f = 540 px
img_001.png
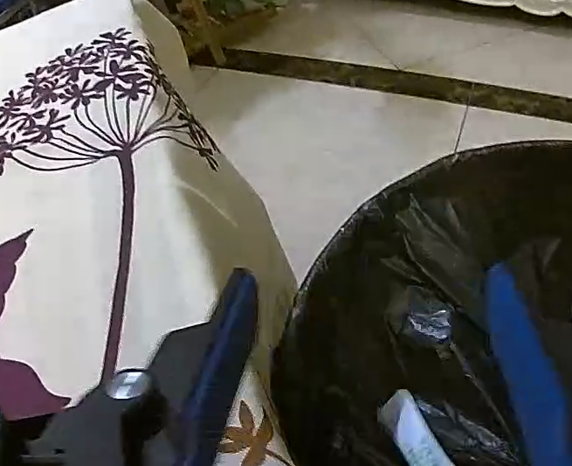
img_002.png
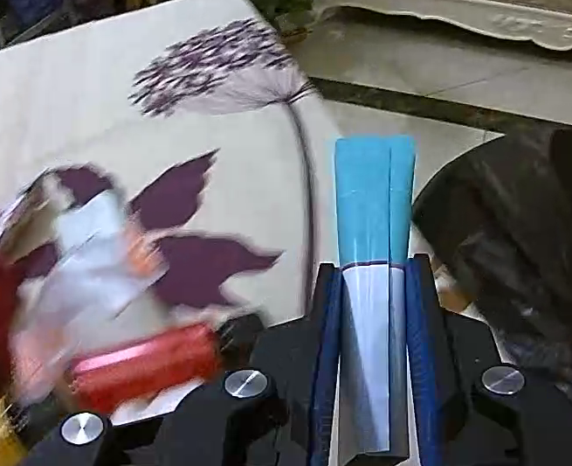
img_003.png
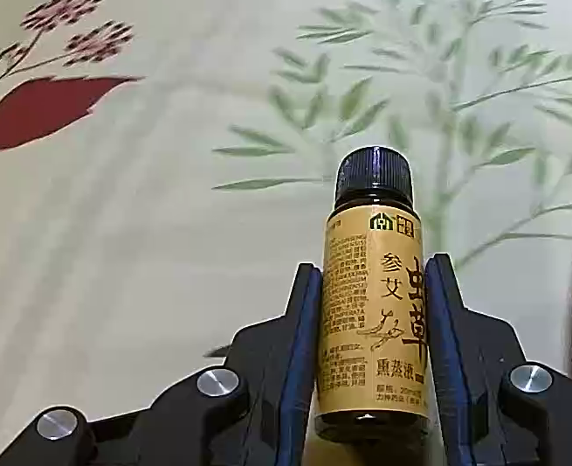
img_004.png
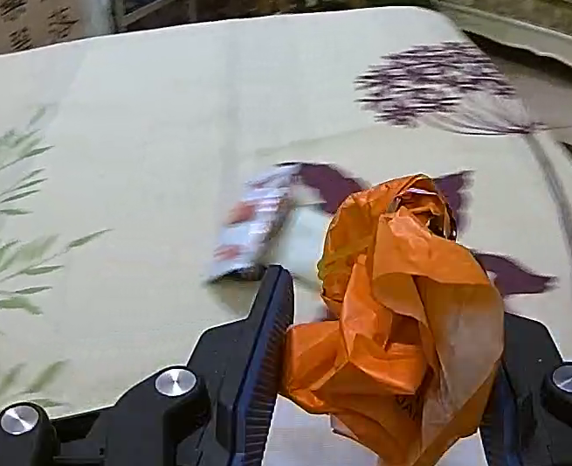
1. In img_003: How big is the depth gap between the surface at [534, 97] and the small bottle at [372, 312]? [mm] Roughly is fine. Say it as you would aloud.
one hundred five millimetres
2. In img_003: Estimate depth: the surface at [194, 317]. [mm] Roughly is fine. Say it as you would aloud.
one hundred sixty-five millimetres
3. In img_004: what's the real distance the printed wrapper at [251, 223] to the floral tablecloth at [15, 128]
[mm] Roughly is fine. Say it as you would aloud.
two hundred twelve millimetres
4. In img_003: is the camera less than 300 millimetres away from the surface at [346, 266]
yep
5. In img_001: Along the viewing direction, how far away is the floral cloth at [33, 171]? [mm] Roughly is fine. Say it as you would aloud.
two hundred twenty-seven millimetres
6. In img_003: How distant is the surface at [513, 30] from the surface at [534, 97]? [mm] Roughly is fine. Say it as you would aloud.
fifty-seven millimetres
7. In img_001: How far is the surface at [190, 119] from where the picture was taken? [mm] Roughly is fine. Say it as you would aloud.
two hundred ninety-eight millimetres
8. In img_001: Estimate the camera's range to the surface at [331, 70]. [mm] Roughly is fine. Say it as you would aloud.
one thousand three hundred six millimetres
